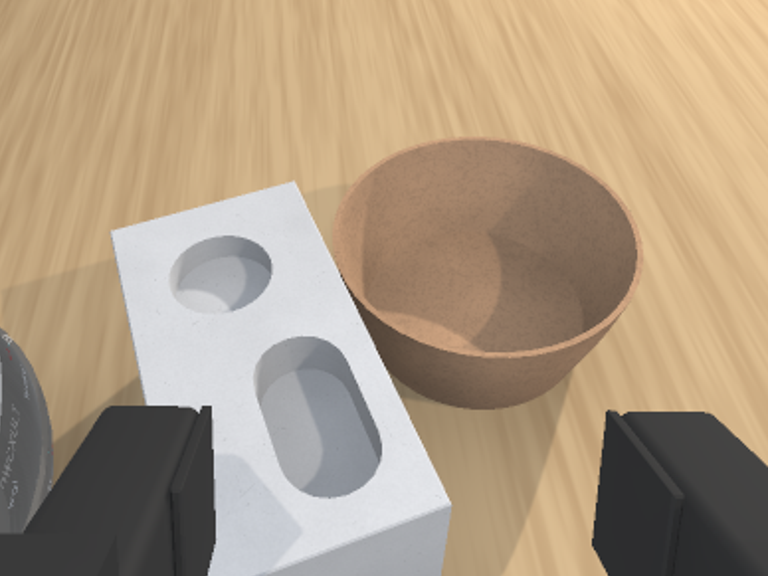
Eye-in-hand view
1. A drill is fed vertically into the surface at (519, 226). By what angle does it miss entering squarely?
75 degrees.
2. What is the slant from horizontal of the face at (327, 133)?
0 degrees.
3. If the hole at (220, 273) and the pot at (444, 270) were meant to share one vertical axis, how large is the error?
9.0 cm.
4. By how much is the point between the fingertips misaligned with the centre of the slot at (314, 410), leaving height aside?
5.4 cm.
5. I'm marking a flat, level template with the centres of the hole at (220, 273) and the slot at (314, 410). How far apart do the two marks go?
5.4 cm.
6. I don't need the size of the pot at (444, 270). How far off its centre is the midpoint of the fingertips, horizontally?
13.8 cm.
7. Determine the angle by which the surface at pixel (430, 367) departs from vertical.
12 degrees.
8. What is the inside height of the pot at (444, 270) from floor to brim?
4.2 cm.
